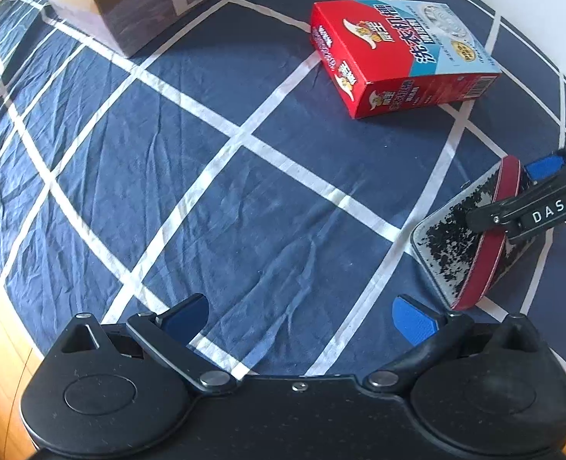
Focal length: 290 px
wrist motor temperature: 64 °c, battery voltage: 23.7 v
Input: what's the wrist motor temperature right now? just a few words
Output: it's 64 °c
Input: Roughly how far is pixel [466, 130] from pixel [368, 95] in the actual scene?
Output: The 3D distance between pixel [466, 130] and pixel [368, 95] comes to 0.118 metres.
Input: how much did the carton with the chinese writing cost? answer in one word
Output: unknown
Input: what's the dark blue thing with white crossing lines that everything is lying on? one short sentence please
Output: it's a wrinkled cloth with a white grid pattern.
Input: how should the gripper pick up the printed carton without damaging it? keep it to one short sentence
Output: grip it gently across two opposite sides so the cardboard doesn't get crushed.
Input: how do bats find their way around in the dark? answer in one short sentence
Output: most bats make high-pitched calls and listen for the echoes.
Input: How far would I have to move to get from pixel [148, 87] to the brown box located at [138, 7] in a straight line?
Output: Measured point to point, pixel [148, 87] and the brown box located at [138, 7] are 0.097 metres apart.
Input: What's the length of the vector from the navy cloth located at [176, 187] to the red-and-blue box located at [403, 52]?
Output: The straight-line distance between the navy cloth located at [176, 187] and the red-and-blue box located at [403, 52] is 0.213 metres.
